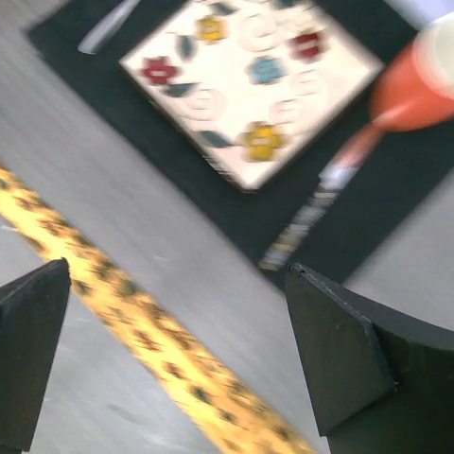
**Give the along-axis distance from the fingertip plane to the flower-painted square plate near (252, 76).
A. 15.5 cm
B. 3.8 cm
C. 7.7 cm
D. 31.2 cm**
D

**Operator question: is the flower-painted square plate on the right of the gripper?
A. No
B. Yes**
B

